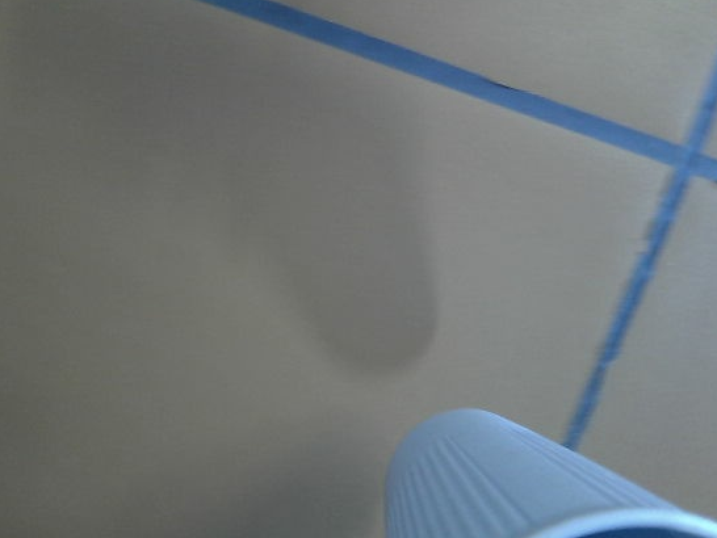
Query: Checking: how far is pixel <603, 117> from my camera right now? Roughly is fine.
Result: 283 millimetres.
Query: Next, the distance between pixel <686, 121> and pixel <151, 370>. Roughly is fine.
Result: 275 millimetres.
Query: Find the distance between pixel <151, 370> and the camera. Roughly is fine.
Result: 286 millimetres.
